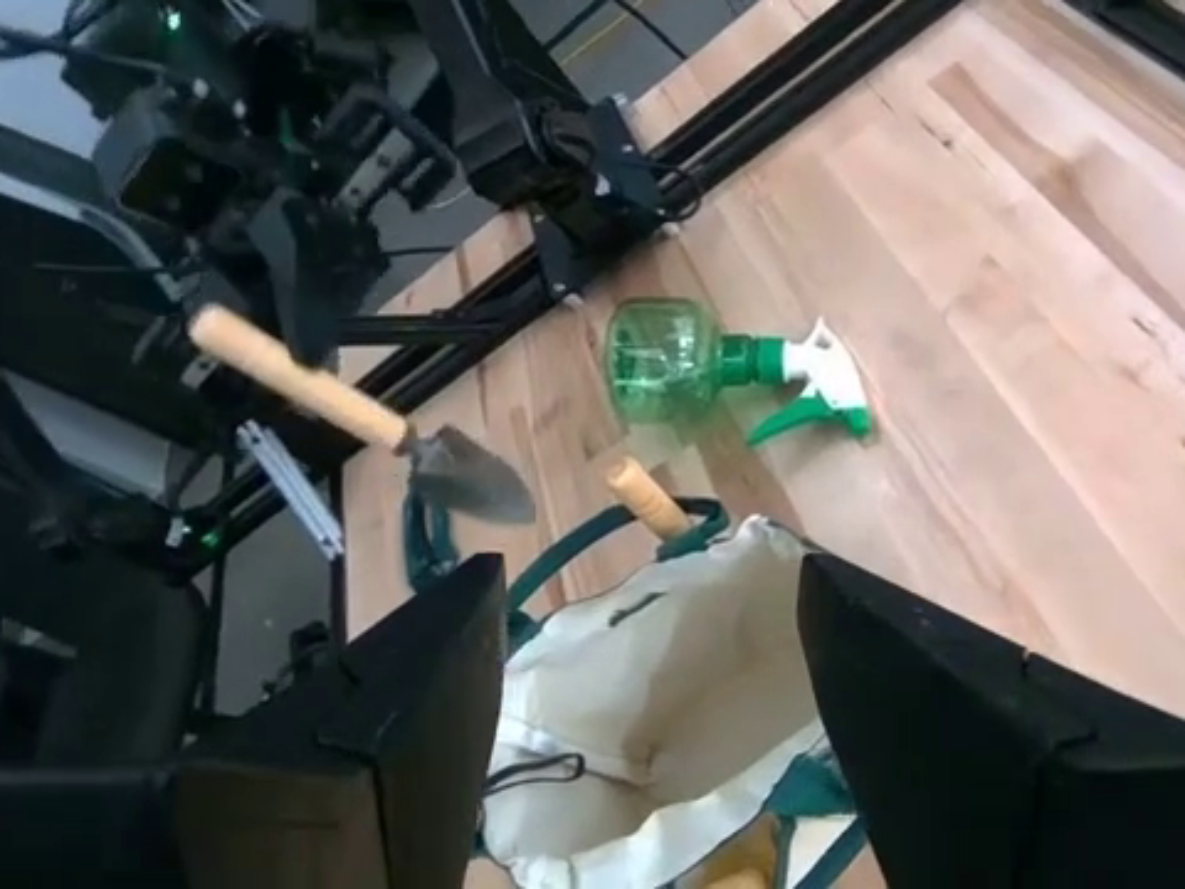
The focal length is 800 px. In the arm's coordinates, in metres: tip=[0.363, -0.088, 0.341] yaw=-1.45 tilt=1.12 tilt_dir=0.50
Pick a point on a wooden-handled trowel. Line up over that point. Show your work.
Wooden-handled trowel: at (354, 413)
Where the gripper would land: (1110, 879)
Error right in the picture ≈ -0.187 m
Error up in the picture ≈ 0.159 m
Picture right, in the arm's axes = (cos(yaw), sin(yaw)) = (cos(-1.45), sin(-1.45)) = (0.121, -0.993)
Picture up, in the arm's axes = (-sin(yaw), cos(yaw)) = (0.993, 0.121)
Move = error right × picture right + error up × picture up = -0.187 × (0.121, -0.993) + 0.159 × (0.993, 0.121) = (0.135, 0.205) m
Goal = tip + move = (0.363, -0.088) + (0.135, 0.205) = (0.498, 0.117) m
Distance to move = √(0.135² + 0.205²) = 0.245 m
Lined up before the move (within 0.02 m)? 0.245 ≥ 0.02, so no
